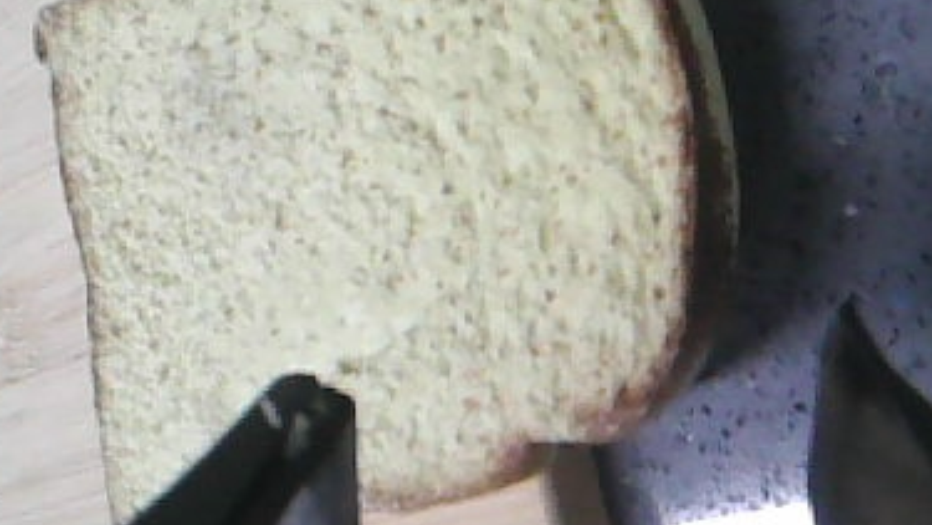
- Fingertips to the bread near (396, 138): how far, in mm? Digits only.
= 100
